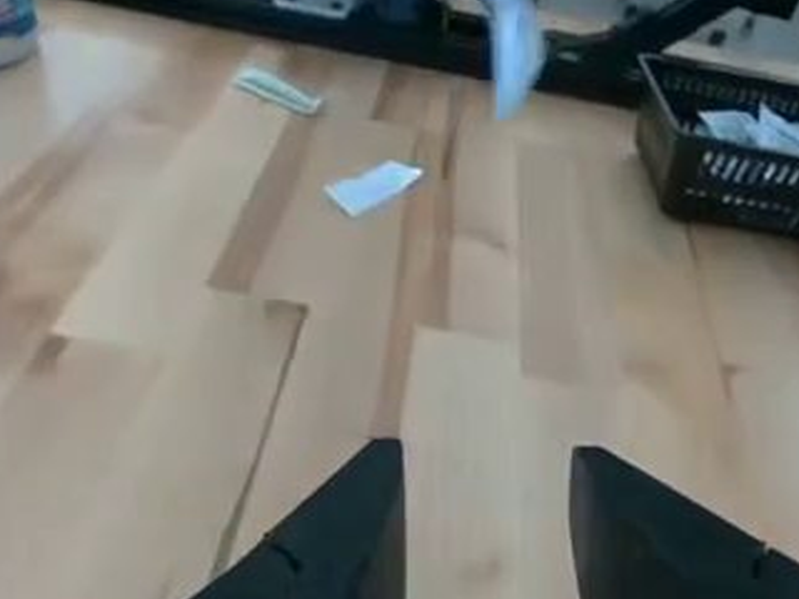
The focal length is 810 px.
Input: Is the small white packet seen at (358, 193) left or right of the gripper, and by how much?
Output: 44 millimeters left
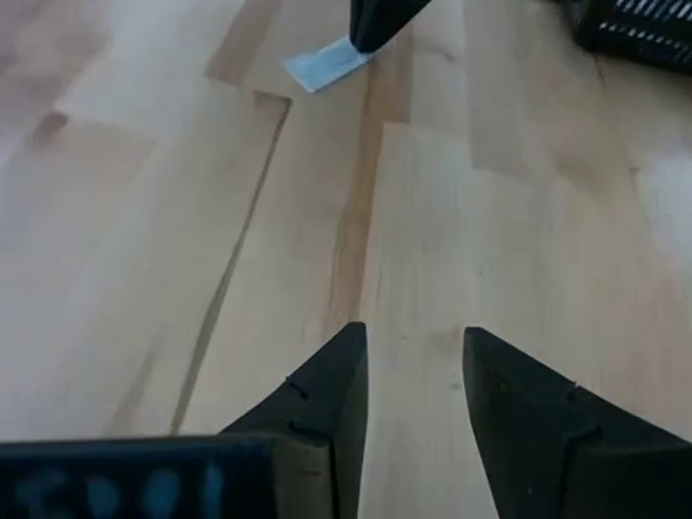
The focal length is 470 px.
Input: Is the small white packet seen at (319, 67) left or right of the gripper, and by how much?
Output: 41 millimeters left
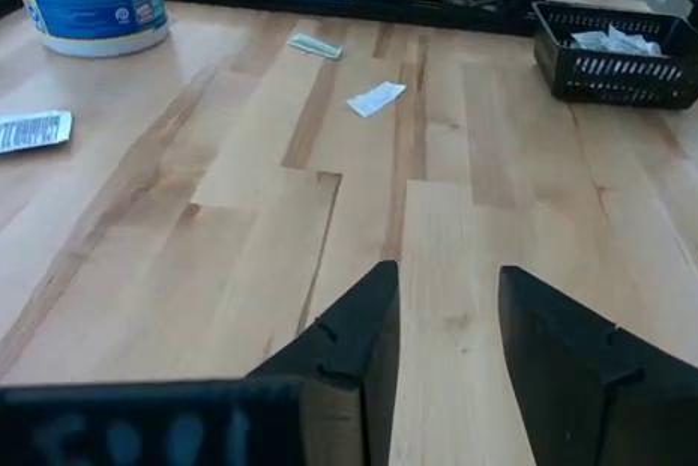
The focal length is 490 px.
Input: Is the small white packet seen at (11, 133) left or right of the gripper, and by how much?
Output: 281 millimeters left
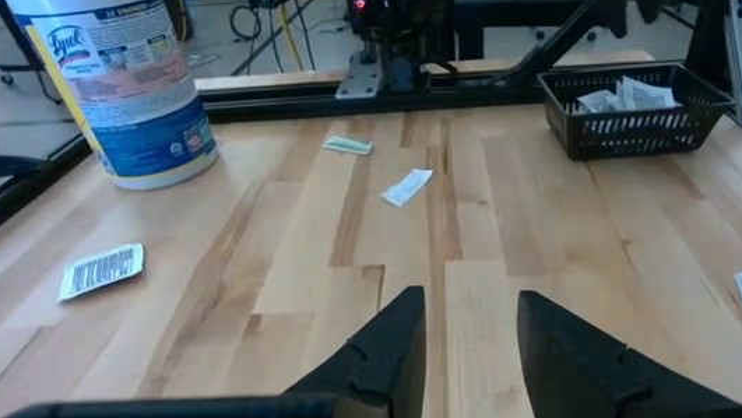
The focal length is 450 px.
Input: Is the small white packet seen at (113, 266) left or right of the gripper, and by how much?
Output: 259 millimeters left
